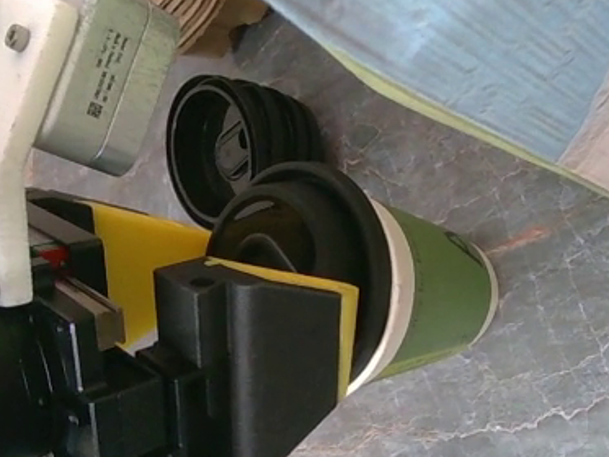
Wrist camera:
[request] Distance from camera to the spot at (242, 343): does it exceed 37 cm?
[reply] No.
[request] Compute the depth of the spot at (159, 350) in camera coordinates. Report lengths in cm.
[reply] 16.3
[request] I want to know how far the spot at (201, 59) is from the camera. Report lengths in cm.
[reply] 50.7
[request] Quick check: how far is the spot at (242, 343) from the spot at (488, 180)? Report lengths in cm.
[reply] 20.1
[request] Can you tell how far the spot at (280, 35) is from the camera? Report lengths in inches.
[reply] 17.5
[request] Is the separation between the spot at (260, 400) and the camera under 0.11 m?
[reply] No.
